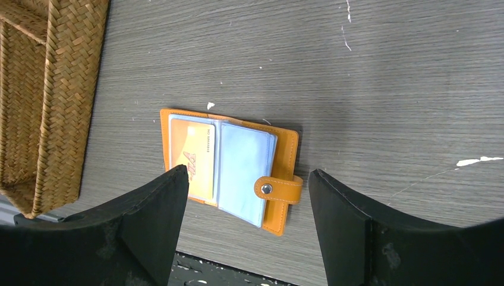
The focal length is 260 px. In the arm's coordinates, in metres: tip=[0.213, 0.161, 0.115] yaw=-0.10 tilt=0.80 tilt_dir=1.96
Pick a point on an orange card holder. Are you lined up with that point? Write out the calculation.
Orange card holder: at (279, 187)
Where the gripper would land if lowered straight down: (293, 145)
Gap right in the image ≈ -0.006 m
Gap up in the image ≈ -0.034 m
Image right, in the arm's axes = (cos(yaw), sin(yaw)) = (cos(-0.10), sin(-0.10)) = (0.995, -0.100)
Image up, in the arm's axes = (-sin(yaw), cos(yaw)) = (0.100, 0.995)
Move = gap right * image right + gap up * image up = -0.006 * (0.995, -0.100) + (-0.034) * (0.100, 0.995) = (-0.009, -0.033) m
Goal = tip + move = (0.213, 0.161) + (-0.009, -0.033) = (0.204, 0.128) m
Length of the move = sqrt((-0.009)^2 + (-0.033)^2) = 0.034 m
Lined up (within 0.02 m)? 0.034 >= 0.02, so no
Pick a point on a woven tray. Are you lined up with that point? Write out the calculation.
Woven tray: at (51, 29)
Where the gripper would land if lowered straight down: (293, 145)
Gap right in the image ≈ -0.235 m
Gap up in the image ≈ 0.107 m
Image right, in the arm's axes = (cos(yaw), sin(yaw)) = (cos(-0.10), sin(-0.10)) = (0.995, -0.100)
Image up, in the arm's axes = (-sin(yaw), cos(yaw)) = (0.100, 0.995)
Move = gap right * image right + gap up * image up = -0.235 * (0.995, -0.100) + 0.107 * (0.100, 0.995) = (-0.223, 0.130) m
Goal = tip + move = (0.213, 0.161) + (-0.223, 0.130) = (-0.010, 0.291) m
Length of the move = sqrt((-0.223)^2 + 0.130^2) = 0.258 m
Lined up (within 0.02 m)? 0.258 >= 0.02, so no
